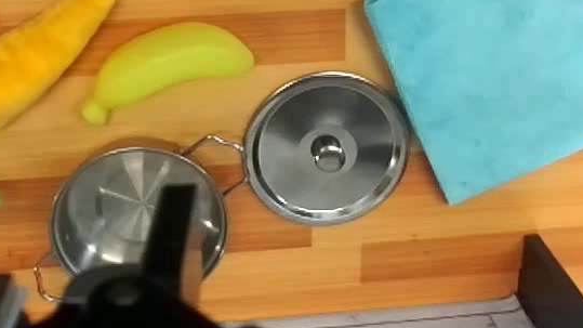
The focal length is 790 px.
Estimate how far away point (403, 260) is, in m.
0.50
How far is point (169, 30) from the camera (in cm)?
42.3
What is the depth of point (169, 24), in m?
0.43
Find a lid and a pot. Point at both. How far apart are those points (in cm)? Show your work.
Lid: at (326, 129), depth ≈ 46.1 cm
Pot: at (121, 201), depth ≈ 46.4 cm
Gap across the image ≈ 12.7 cm
Depth gap = 46.4 − 46.1 = 0.3 cm
Straight-line distance = √(gap across the image² + depth gap²) = √(12.7² + 0.3²) = 12.7 cm
